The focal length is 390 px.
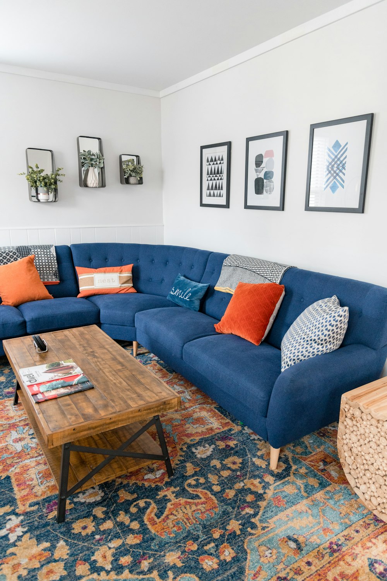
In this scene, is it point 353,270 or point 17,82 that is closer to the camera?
point 353,270

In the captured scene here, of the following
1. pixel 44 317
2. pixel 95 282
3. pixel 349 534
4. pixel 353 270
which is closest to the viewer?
pixel 349 534

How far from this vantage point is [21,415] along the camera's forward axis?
8.20 feet

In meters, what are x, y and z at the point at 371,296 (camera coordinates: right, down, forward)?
(1.00, 0.03, 2.21)

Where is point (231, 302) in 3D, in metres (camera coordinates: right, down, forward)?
(0.27, 0.08, 2.82)

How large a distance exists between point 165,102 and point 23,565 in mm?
4222

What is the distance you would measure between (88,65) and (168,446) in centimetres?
327

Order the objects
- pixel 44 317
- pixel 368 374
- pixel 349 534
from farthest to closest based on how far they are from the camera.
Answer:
pixel 44 317, pixel 368 374, pixel 349 534

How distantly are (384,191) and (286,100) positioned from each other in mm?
1084

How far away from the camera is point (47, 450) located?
6.54ft

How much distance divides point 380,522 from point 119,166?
3838 millimetres

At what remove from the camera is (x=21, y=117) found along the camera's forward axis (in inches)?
145

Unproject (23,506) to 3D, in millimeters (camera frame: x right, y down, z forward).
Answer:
(-765, 973, 1775)

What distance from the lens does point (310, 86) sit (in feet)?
8.89

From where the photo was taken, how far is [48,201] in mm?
3795

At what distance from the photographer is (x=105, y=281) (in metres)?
3.81

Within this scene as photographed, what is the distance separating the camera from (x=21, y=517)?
1.71m

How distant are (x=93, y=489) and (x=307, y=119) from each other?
2.65 meters

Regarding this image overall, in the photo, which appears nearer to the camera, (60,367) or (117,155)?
(60,367)

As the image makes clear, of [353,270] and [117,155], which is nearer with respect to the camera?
[353,270]

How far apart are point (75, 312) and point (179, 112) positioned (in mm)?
2372

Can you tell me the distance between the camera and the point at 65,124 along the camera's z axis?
3902 mm

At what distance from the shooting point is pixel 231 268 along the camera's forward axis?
10.3 ft
